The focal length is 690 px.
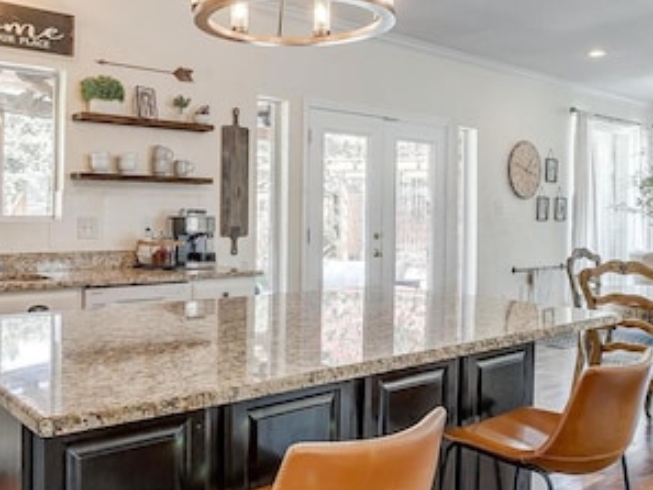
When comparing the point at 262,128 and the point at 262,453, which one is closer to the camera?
the point at 262,453

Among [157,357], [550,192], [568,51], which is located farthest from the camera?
[550,192]

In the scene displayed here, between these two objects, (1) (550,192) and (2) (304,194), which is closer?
(2) (304,194)

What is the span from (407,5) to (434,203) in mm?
1911

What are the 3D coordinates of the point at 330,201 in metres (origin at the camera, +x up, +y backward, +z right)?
(0.34, -5.22, 0.02)

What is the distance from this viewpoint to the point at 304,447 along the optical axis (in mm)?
1220

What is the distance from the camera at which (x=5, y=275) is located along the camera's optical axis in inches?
138

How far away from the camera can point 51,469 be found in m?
1.36

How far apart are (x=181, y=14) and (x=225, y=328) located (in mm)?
2812

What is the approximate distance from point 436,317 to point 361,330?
378 mm

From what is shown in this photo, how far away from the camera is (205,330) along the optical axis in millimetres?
2035

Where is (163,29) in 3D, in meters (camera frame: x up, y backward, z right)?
(1.34, -4.17, -1.01)

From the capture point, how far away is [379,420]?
200 cm

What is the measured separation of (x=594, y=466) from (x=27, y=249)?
2.98 meters

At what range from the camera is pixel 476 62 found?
630 centimetres

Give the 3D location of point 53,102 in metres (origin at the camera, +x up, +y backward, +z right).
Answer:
(0.82, -3.82, -1.56)

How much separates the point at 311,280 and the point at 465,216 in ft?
6.60

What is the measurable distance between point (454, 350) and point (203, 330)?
0.72 m

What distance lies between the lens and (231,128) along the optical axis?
4.50 metres

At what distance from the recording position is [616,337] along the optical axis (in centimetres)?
443

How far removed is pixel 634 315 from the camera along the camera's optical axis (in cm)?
411

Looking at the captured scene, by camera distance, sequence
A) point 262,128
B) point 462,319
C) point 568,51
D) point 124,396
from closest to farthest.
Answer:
point 124,396 < point 462,319 < point 262,128 < point 568,51

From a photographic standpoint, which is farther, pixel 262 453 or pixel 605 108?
pixel 605 108
